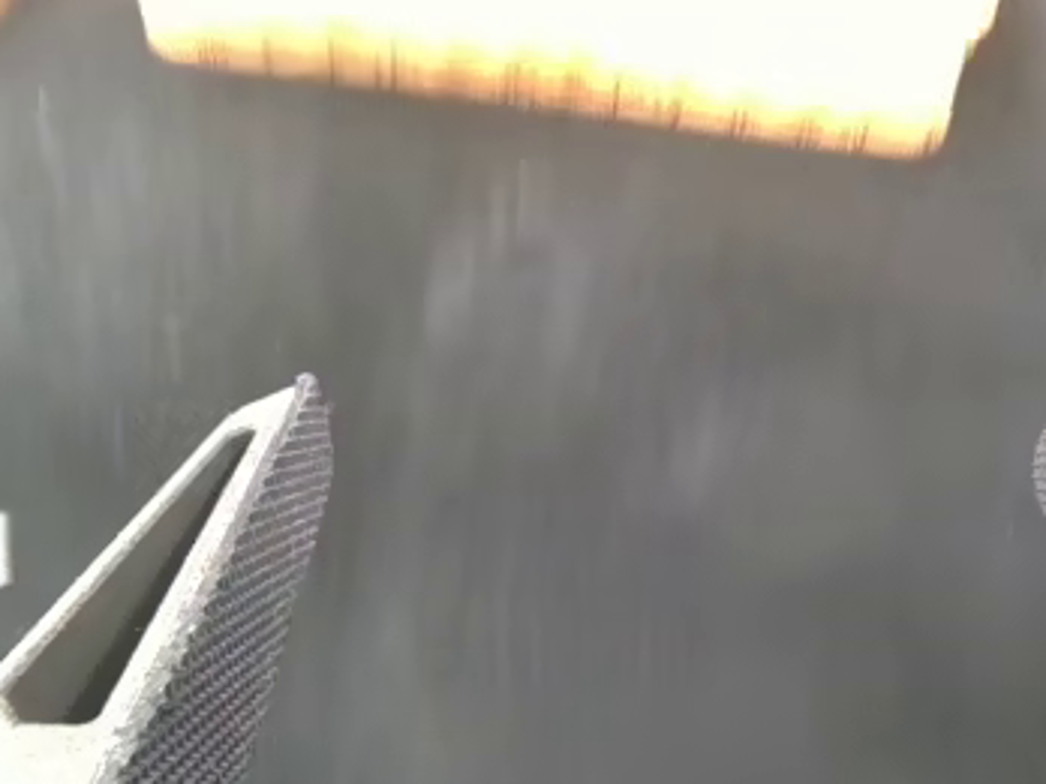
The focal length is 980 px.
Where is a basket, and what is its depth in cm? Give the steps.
Location: (554, 40)
Endpoints: (151, 39), (975, 39)
Apparent span = 975 - 151 = 824 px
Physical span ~ 38.4 cm
Depth = focal length * physical span / apparent span = 980 * 38.4 / 824 = 45.7 cm
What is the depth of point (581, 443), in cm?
36.5
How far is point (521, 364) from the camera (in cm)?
38.3
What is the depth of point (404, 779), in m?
0.303
